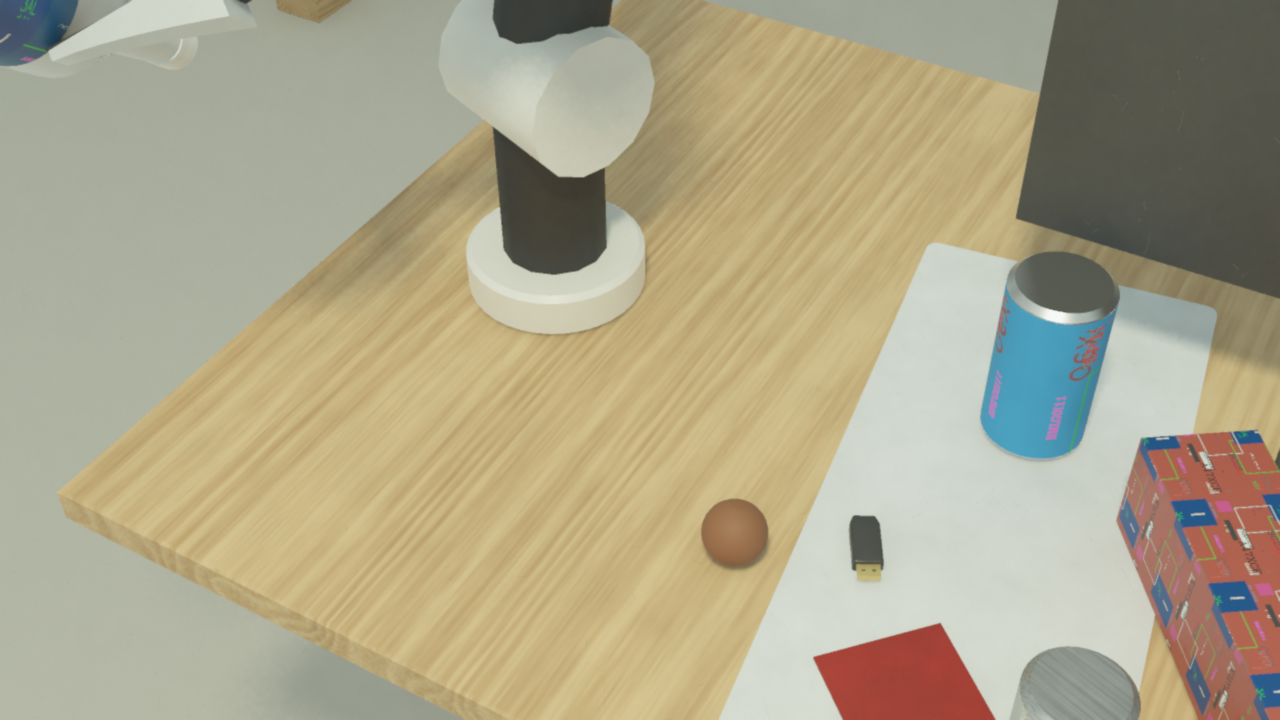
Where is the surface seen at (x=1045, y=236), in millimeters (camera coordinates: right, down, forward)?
(302, -92, 1144)

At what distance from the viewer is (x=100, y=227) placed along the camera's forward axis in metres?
2.454

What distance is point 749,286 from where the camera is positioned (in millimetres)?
1104

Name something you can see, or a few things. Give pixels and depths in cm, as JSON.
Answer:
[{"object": "can", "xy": [1048, 354], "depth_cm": 90.8}]

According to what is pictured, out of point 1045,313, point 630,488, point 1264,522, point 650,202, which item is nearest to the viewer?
point 1264,522

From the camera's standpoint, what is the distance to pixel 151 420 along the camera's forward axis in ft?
3.309

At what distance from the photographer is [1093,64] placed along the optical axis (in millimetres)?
876

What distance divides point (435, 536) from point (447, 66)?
0.304m

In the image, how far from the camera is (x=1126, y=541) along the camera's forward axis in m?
0.918

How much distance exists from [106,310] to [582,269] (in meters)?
1.454

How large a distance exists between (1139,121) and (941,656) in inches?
12.85

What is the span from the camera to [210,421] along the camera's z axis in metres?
1.007

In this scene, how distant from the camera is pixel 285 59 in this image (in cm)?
282.2

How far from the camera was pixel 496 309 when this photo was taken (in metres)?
1.066

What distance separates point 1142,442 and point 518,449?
0.381m

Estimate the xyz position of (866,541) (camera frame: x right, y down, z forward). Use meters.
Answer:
(0.134, 0.108, 0.911)

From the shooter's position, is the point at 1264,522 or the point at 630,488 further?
the point at 630,488

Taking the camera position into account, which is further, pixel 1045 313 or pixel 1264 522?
pixel 1045 313
